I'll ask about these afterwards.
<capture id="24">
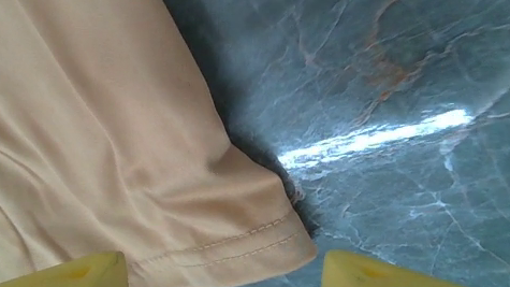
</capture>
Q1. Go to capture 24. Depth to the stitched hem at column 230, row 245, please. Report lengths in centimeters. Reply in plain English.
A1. The depth is 15.3 cm.

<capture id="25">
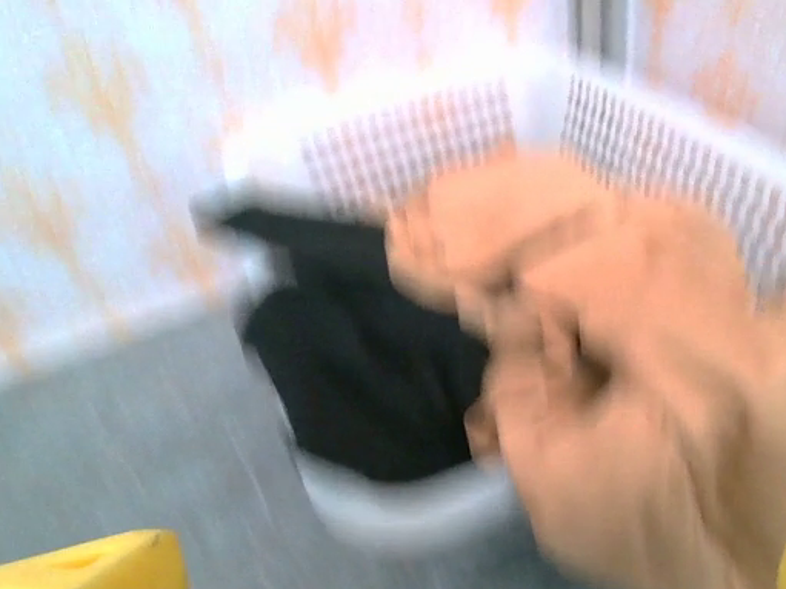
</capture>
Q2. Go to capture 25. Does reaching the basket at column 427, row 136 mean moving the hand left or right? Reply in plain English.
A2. I'm going with left.

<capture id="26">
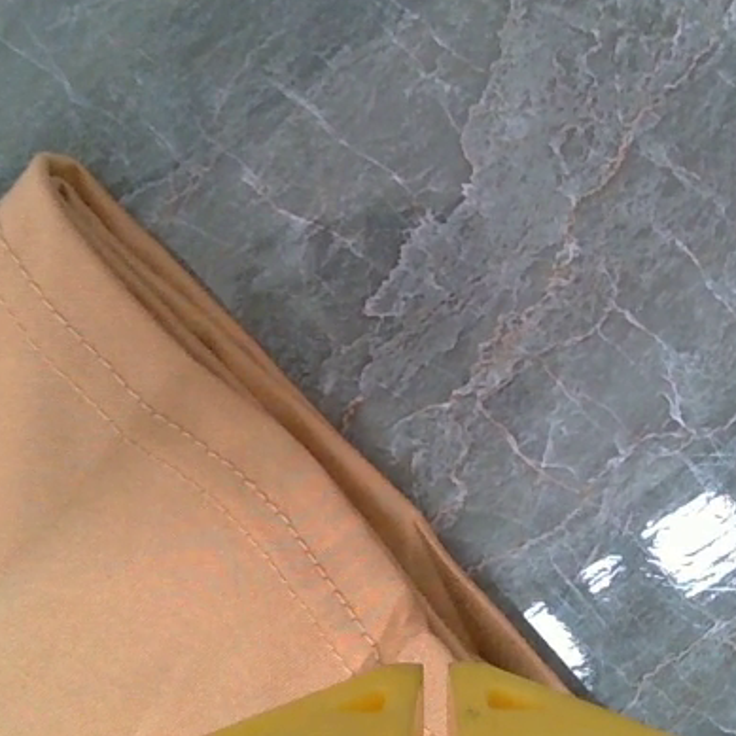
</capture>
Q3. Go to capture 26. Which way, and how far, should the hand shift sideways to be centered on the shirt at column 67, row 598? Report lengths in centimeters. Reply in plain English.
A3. 6.5 cm to the left.

